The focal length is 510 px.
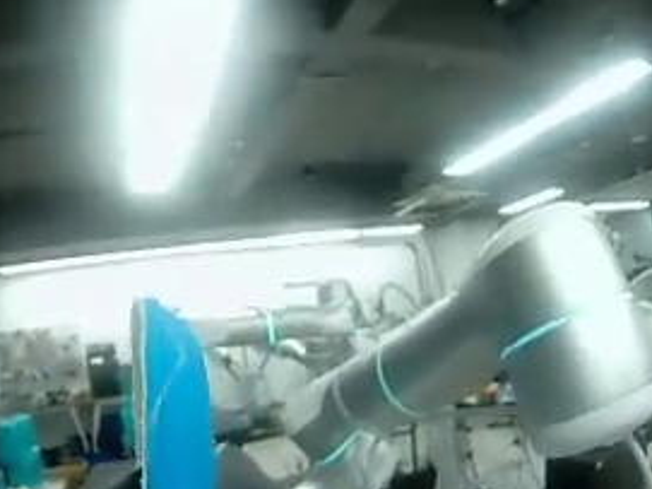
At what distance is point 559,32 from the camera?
376.9cm

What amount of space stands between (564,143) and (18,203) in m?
6.355

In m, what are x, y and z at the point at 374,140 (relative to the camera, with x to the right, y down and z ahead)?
(0.528, -1.062, 5.224)

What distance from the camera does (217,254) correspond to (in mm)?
6017

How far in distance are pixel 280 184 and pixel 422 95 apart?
2335 millimetres

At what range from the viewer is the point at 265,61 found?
345.8 cm

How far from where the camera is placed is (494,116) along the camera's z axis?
196.29 inches

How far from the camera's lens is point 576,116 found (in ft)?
15.797

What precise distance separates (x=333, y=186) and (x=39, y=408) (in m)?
4.444

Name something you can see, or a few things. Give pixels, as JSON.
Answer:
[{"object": "insole", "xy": [172, 487]}]

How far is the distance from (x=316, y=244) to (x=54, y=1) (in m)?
4.452

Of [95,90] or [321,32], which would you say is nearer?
[321,32]

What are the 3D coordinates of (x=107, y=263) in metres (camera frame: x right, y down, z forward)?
(-2.593, 0.214, 5.667)

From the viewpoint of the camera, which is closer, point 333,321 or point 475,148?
point 333,321

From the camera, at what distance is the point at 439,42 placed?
3391 millimetres

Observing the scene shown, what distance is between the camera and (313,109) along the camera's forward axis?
436.1 centimetres

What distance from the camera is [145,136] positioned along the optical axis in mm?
2878

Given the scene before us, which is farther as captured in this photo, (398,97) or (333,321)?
(398,97)
